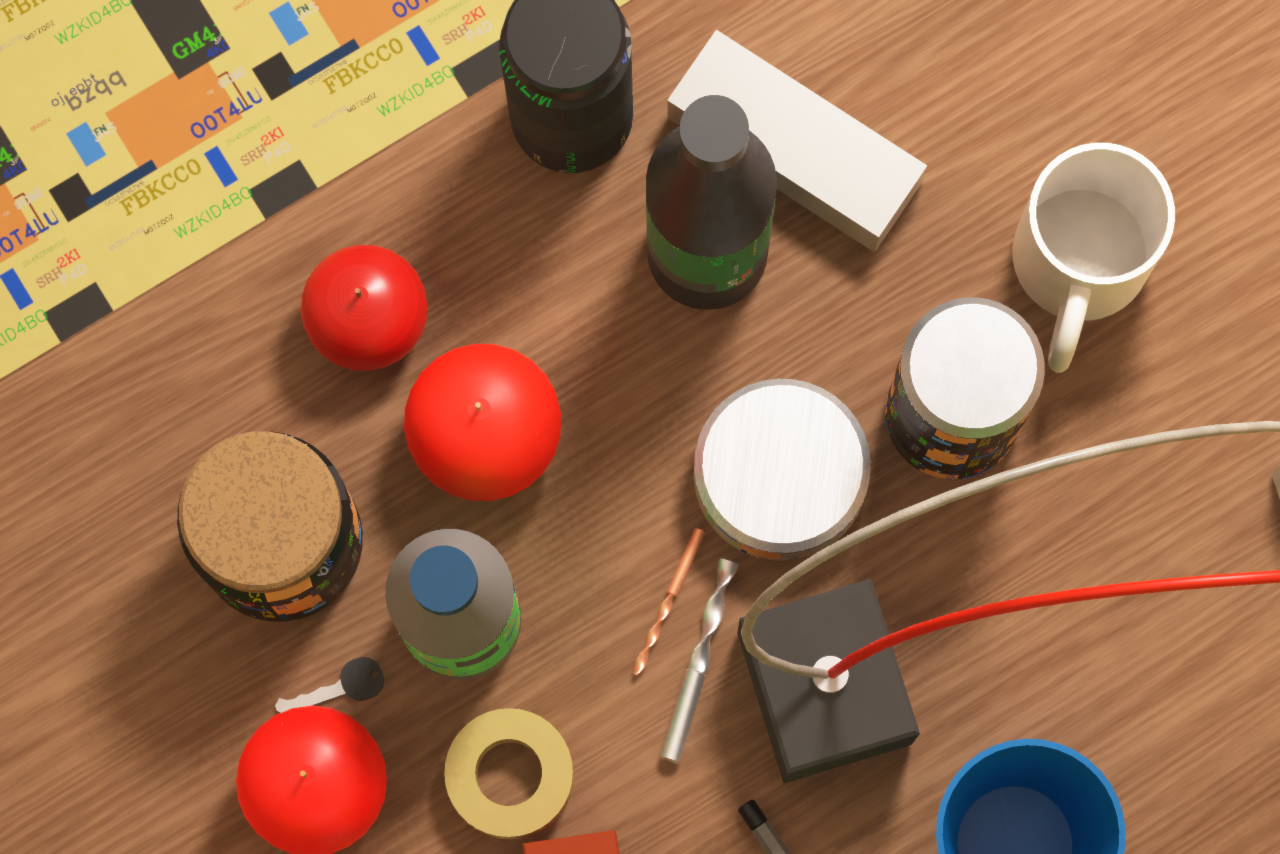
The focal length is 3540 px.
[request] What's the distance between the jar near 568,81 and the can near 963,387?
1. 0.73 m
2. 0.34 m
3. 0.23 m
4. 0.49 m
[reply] 3
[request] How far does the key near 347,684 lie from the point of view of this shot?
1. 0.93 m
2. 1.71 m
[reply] 2
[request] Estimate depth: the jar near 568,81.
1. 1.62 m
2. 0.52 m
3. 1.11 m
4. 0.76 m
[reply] 1
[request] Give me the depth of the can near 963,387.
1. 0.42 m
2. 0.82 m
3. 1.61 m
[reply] 3
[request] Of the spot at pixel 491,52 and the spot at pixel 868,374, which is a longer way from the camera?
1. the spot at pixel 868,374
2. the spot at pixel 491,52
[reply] 2
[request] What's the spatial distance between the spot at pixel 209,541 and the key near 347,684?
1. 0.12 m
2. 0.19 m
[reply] 1
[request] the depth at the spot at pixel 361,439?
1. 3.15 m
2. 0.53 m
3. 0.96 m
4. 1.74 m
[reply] 4
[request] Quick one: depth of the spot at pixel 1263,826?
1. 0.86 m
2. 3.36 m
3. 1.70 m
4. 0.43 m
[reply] 3
